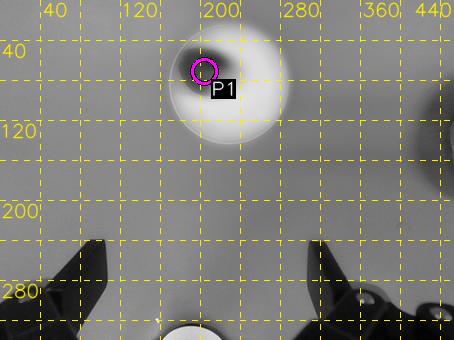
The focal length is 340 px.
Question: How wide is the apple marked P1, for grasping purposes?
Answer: 8.2cm.

